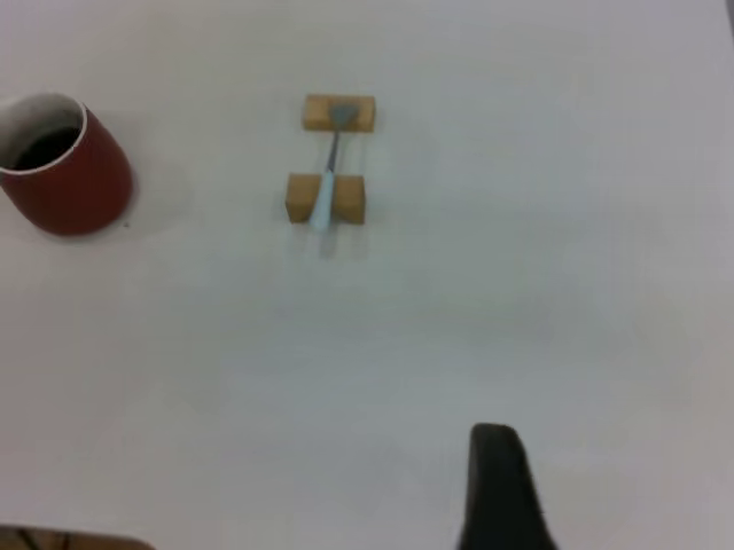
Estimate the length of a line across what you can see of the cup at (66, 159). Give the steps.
Real size ≈ 10.8 cm
Edge pixels: (66, 96), (66, 234)
Size in pixels = 234 − 96 = 138 px
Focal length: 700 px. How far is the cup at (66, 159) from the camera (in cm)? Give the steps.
Distance from the camera = focal length × real size ÷ size in pixels = 700 × 10.8 ÷ 138 = 54.8 cm
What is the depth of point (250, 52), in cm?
67.2
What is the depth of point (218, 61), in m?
0.669
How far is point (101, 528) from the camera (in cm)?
47.3
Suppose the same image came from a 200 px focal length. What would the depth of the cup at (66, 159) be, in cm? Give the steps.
Distance from the camera = focal length × real size ÷ size in pixels = 200 × 10.8 ÷ 138 = 15.7 cm
